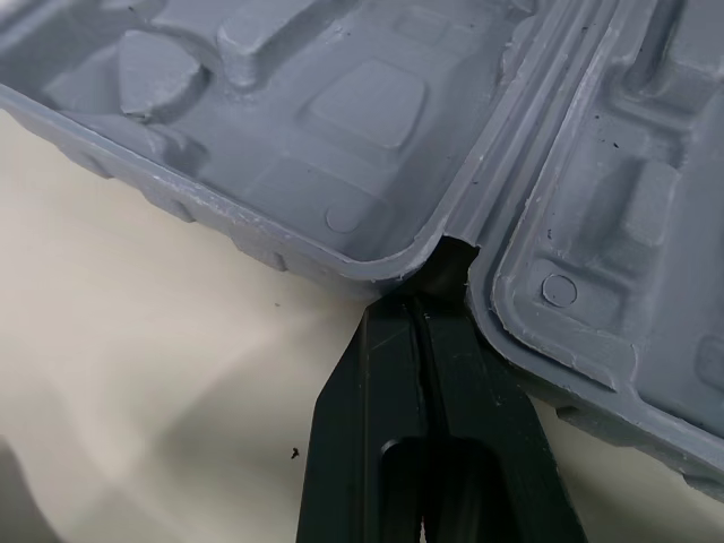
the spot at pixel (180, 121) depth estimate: 4.4 in
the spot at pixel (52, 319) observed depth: 4.0 in
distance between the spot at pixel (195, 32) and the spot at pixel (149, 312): 3.0 in
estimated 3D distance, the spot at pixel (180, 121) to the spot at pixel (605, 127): 4.2 in
